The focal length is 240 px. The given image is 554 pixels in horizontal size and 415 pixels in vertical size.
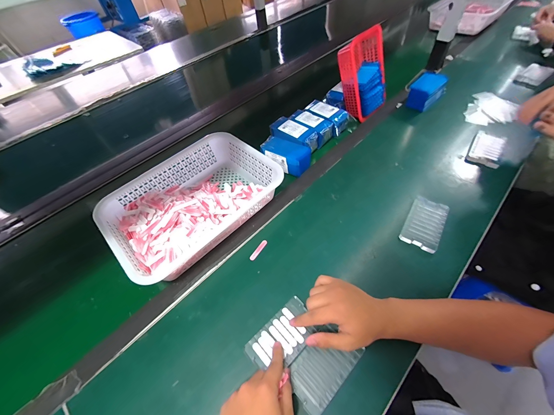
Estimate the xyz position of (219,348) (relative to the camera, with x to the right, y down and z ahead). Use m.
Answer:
(-0.095, 0.233, 0.389)

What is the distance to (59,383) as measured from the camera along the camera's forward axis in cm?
38.1

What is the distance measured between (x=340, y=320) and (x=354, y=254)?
16.3 cm

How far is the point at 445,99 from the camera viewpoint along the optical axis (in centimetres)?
73.2

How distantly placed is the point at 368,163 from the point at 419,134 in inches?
9.01

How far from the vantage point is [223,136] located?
2.028ft

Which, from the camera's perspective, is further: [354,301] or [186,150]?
[186,150]

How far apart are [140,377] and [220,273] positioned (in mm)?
200

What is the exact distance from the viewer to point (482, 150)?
613 mm

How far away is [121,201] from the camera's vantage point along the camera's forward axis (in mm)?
537

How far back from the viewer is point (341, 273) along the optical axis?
1.476 feet

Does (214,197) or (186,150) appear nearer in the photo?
(214,197)

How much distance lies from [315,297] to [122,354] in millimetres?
339

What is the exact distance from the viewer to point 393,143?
2.272ft

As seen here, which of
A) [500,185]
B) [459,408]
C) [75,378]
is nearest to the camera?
[75,378]

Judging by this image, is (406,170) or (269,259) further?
(406,170)

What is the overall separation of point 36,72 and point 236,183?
1.382 metres

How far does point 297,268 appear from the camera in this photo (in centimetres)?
46.5

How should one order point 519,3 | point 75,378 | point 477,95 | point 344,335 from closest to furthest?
1. point 344,335
2. point 75,378
3. point 477,95
4. point 519,3

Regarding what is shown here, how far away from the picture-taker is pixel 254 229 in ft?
1.713

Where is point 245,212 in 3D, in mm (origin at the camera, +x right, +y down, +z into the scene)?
(-70, 11, 517)

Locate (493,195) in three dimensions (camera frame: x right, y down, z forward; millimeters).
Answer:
(490, -26, 534)

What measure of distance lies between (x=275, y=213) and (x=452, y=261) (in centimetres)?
36.3
